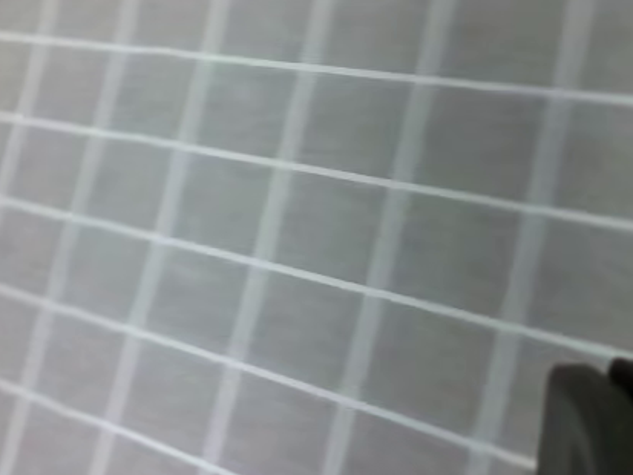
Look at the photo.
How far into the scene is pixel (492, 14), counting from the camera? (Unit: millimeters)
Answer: 322 mm
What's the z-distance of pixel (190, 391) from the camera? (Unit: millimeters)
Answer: 344 mm
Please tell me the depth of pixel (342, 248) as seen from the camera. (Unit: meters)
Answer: 0.33 m
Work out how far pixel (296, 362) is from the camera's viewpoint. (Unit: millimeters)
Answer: 327 mm
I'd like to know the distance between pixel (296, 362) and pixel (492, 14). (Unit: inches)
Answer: 5 in
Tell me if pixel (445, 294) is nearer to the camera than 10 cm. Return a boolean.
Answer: false
